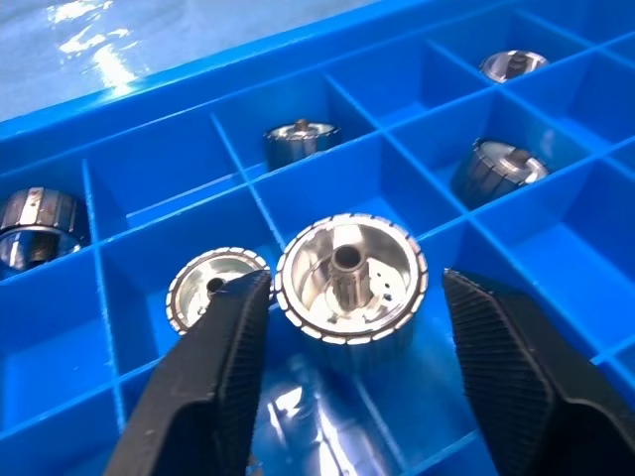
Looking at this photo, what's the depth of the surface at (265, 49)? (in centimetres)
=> ~15.5 cm
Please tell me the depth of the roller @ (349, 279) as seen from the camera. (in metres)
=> ~0.100 m
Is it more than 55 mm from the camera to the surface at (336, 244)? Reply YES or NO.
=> YES
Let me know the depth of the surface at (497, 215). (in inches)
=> ~5.3 in
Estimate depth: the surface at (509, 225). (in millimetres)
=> ~143 mm
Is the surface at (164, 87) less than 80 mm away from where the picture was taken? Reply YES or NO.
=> NO
